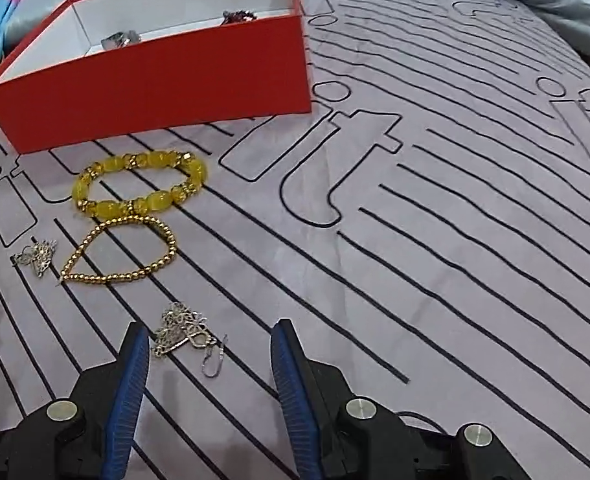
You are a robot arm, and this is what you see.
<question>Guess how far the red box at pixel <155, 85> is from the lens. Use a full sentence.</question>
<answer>The z-distance from the camera to the red box at pixel <155, 85> is 216 millimetres.</answer>
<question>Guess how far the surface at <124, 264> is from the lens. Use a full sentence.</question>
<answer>The z-distance from the camera to the surface at <124, 264> is 189 millimetres.</answer>
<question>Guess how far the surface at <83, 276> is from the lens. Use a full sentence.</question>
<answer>The z-distance from the camera to the surface at <83, 276> is 182 millimetres.</answer>
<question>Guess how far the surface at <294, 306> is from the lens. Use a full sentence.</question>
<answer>The z-distance from the camera to the surface at <294, 306> is 170 millimetres.</answer>
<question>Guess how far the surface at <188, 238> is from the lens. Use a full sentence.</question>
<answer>The z-distance from the camera to the surface at <188, 238> is 195 millimetres.</answer>
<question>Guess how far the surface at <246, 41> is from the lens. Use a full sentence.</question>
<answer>The z-distance from the camera to the surface at <246, 41> is 198 millimetres.</answer>
